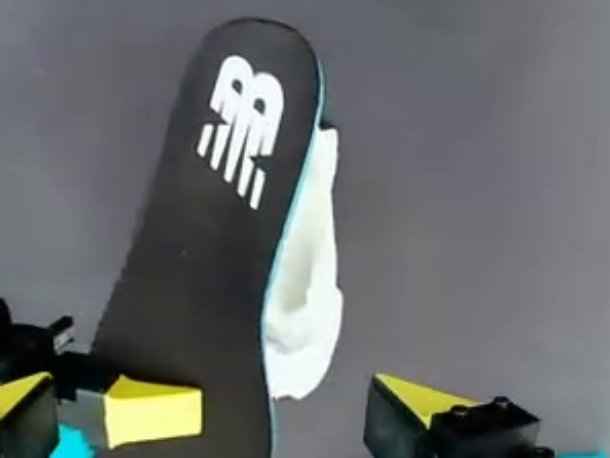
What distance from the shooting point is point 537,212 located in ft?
1.464

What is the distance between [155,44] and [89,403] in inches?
15.64

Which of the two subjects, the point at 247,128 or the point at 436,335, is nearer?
the point at 247,128

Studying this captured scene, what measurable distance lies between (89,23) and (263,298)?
433mm

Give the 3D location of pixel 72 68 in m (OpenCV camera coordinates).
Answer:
(-0.262, -0.189, 0.427)

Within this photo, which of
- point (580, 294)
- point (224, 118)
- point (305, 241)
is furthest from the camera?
point (580, 294)

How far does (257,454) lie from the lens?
0.552ft

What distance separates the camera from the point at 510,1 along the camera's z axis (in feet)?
1.340

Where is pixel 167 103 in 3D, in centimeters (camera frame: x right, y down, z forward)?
(-14.4, -13.5, 43.4)

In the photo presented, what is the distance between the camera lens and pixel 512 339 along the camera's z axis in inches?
18.49

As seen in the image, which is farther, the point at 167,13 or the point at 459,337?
the point at 459,337

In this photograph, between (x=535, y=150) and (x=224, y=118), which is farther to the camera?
(x=535, y=150)

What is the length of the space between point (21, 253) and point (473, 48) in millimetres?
590

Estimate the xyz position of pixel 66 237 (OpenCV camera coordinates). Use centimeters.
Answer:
(-28.0, 1.1, 45.9)

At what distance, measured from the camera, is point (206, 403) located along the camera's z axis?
0.167 m

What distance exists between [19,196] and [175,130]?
0.413 metres

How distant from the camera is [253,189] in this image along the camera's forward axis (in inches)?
6.52

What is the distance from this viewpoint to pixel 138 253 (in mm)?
165

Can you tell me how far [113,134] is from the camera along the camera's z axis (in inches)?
17.32

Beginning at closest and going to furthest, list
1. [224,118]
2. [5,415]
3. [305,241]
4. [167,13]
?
[5,415]
[224,118]
[305,241]
[167,13]

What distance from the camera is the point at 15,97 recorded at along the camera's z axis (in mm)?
433

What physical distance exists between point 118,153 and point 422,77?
34.0cm

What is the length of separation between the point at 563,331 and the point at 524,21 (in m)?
0.365
